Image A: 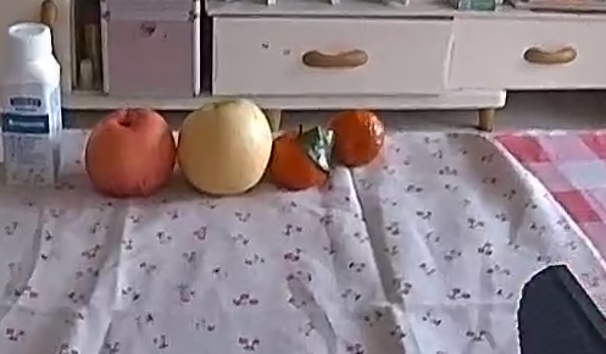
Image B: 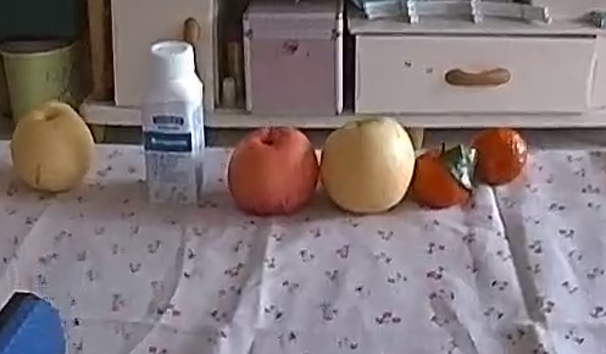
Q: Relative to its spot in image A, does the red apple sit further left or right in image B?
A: Right
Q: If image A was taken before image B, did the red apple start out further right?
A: No
